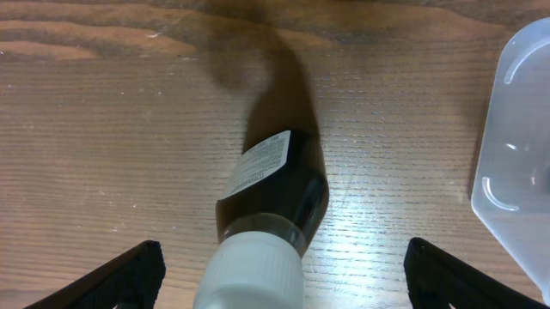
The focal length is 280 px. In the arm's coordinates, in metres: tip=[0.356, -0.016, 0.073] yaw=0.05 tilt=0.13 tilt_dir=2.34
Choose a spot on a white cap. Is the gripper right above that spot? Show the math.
White cap: at (253, 270)
Where the gripper would land: (287, 161)
Gap right in the image ≈ -0.003 m
Gap up in the image ≈ 0.012 m, ignoring height (the point only appears below the landing spot because of the viewpoint)
Image right, in the arm's axes = (cos(yaw), sin(yaw)) = (cos(0.05), sin(0.05)) = (0.999, 0.050)
Image up, in the arm's axes = (-sin(yaw), cos(yaw)) = (-0.050, 0.999)
Move = gap right × image right + gap up × image up = -0.003 × (0.999, 0.050) + 0.012 × (-0.050, 0.999) = (-0.004, 0.012) m
Target = tip + move = (0.356, -0.016) + (-0.004, 0.012) = (0.352, -0.004) m
Length of the move = √((-0.004)² + 0.012²) = 0.013 m
Lined up (within 0.02 m)? 0.013 < 0.02, so yes
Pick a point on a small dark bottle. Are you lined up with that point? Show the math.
Small dark bottle: at (275, 185)
Where the gripper would land: (287, 161)
Gap right in the image ≈ -0.001 m
Gap up in the image ≈ 0.018 m, ignoring height (the point only appears below the landing spot because of the viewpoint)
Image right, in the arm's axes = (cos(yaw), sin(yaw)) = (cos(0.05), sin(0.05)) = (0.999, 0.050)
Image up, in the arm's axes = (-sin(yaw), cos(yaw)) = (-0.050, 0.999)
Move = gap right × image right + gap up × image up = -0.001 × (0.999, 0.050) + 0.018 × (-0.050, 0.999) = (-0.002, 0.018) m
Target = tip + move = (0.356, -0.016) + (-0.002, 0.018) = (0.354, 0.002) m
Length of the move = √((-0.002)² + 0.018²) = 0.018 m
Lined up (within 0.02 m)? 0.018 < 0.02, so yes
